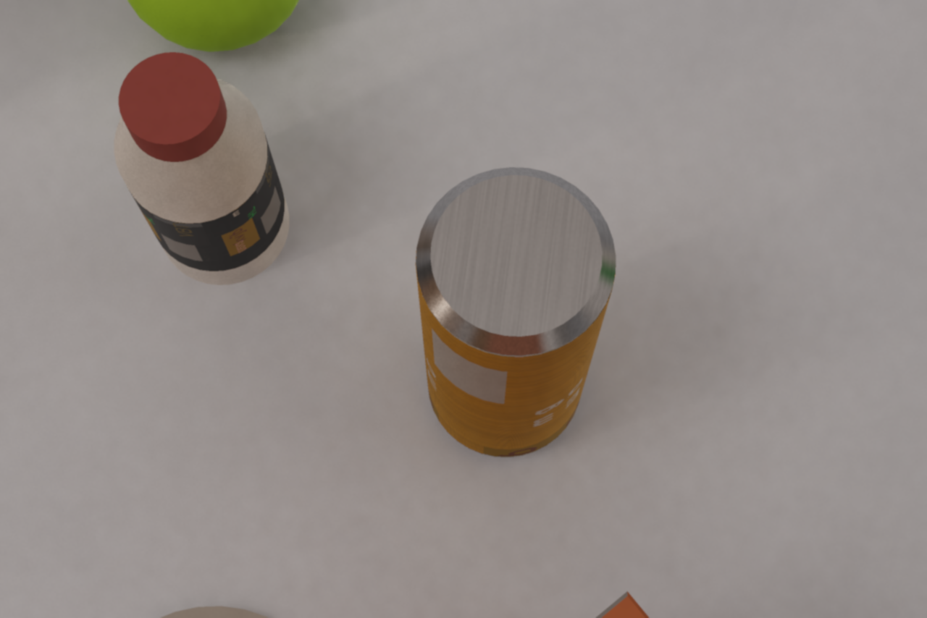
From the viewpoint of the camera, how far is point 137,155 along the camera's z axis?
0.446 meters

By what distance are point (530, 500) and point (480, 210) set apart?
145 millimetres

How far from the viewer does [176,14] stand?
1.661ft

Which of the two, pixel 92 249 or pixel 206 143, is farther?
pixel 92 249

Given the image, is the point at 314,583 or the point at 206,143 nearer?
the point at 206,143

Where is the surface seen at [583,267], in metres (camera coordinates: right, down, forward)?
(0.031, -0.011, 0.383)

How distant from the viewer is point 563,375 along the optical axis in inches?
16.25

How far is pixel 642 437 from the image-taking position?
0.506 metres

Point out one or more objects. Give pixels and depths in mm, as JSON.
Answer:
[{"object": "can", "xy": [511, 306], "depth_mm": 379}]

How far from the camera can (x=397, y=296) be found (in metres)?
0.522

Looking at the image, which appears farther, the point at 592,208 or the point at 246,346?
the point at 246,346

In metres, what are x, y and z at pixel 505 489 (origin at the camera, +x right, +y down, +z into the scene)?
(0.014, 0.062, 0.500)

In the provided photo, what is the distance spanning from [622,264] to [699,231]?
0.031 meters

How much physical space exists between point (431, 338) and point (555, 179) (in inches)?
2.26

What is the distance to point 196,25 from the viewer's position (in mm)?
510

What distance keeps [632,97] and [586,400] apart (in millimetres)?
118

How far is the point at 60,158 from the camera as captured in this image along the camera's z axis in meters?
0.538

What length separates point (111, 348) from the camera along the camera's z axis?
1.693 ft
